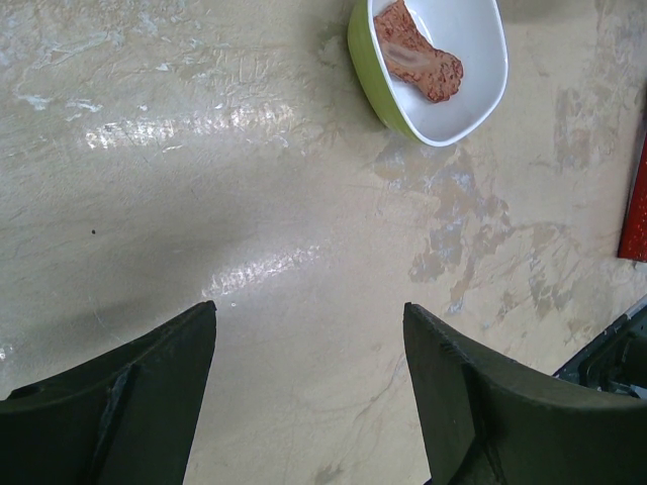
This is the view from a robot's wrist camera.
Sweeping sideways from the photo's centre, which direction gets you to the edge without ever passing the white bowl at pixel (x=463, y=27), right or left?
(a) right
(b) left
(b)
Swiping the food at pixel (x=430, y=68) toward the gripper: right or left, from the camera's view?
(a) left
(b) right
(a)
